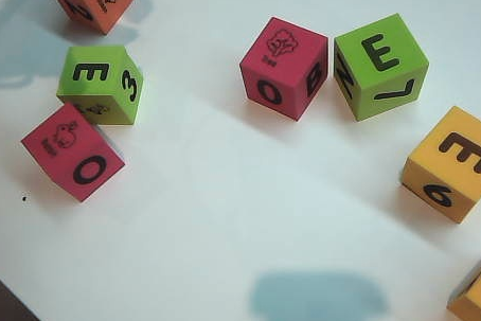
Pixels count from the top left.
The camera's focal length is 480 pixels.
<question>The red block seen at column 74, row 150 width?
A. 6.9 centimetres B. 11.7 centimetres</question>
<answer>A.</answer>
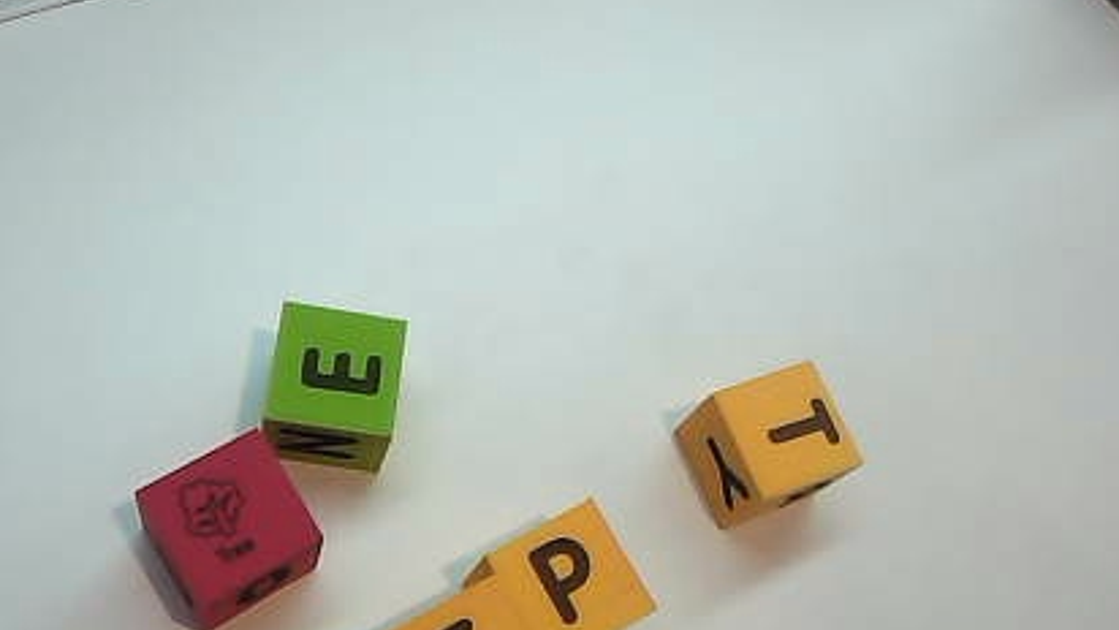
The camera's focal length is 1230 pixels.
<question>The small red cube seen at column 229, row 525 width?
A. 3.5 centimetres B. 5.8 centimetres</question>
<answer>B.</answer>
